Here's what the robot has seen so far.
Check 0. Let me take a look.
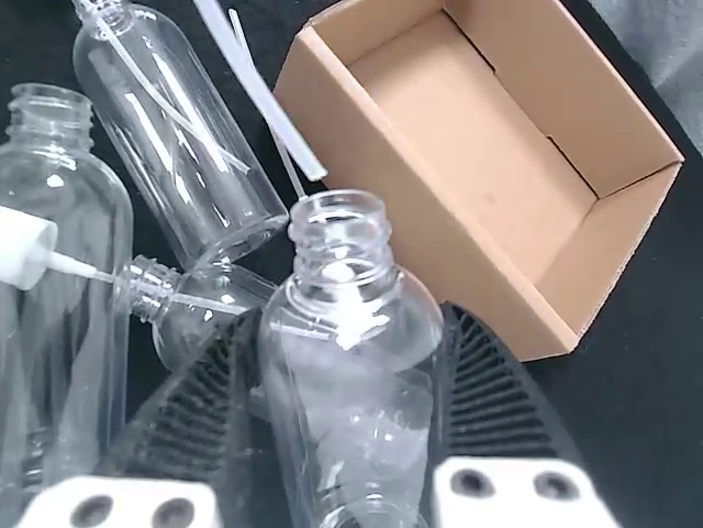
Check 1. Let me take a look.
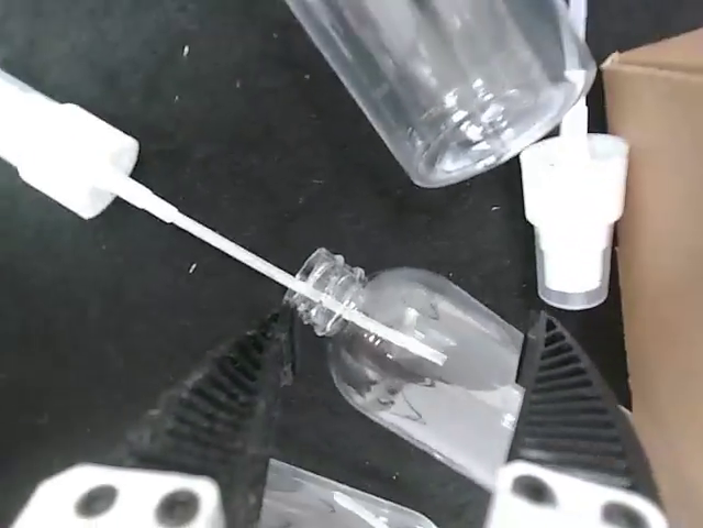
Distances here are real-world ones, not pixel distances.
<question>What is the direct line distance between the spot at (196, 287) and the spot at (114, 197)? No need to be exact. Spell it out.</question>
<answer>three centimetres</answer>
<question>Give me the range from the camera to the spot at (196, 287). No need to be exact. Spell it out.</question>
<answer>fifteen centimetres</answer>
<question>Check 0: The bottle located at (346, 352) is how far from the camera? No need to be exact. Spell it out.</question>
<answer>eleven centimetres</answer>
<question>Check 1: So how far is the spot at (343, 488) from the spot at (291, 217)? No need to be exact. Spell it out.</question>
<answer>ten centimetres</answer>
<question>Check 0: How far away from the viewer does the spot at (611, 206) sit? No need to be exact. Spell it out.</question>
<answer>twenty-eight centimetres</answer>
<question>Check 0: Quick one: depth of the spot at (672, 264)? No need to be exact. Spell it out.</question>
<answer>thirty-one centimetres</answer>
